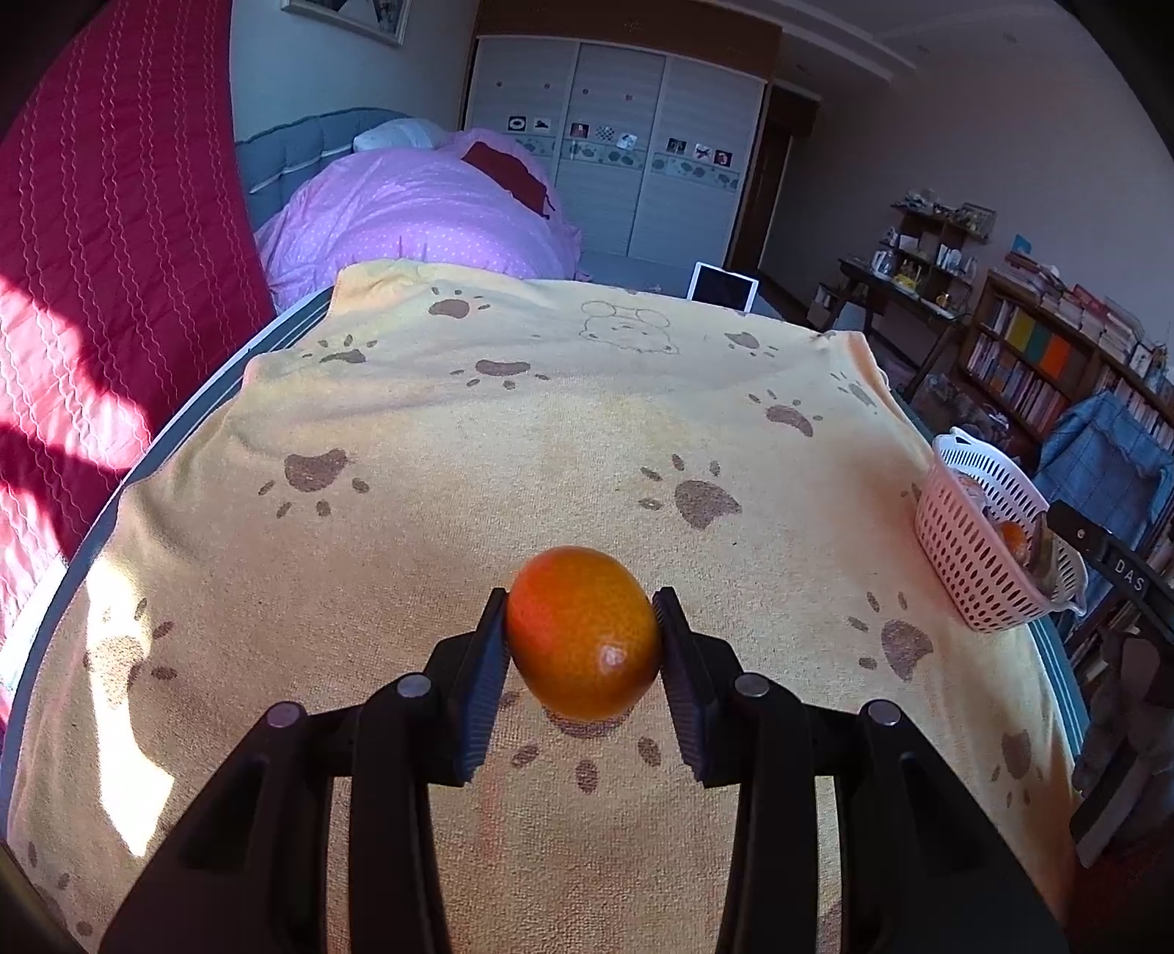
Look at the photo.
(1) Determine whether the glossy orange fruit @ x=580, y=621 is narrower than 0.056 meters.
A. No B. Yes
Solution: B.
(2) quick check: the pink quilt @ x=381, y=203 or the glossy orange fruit @ x=580, y=621 closer to cam?
A. the glossy orange fruit B. the pink quilt
Solution: A.
